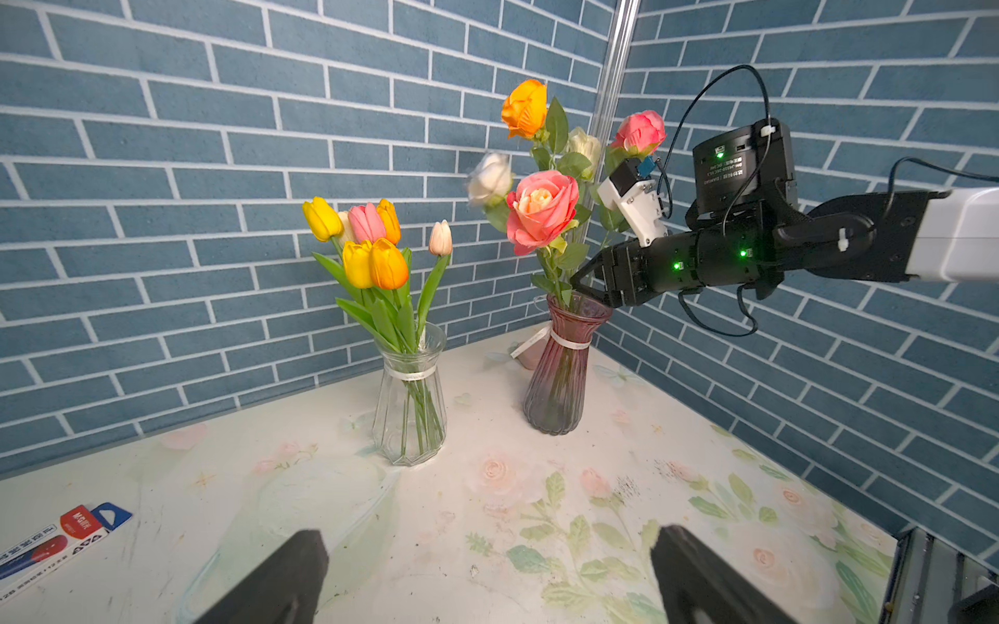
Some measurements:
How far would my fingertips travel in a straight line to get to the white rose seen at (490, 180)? 13.8 inches
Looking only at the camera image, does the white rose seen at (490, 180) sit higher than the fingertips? yes
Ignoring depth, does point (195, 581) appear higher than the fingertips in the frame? no
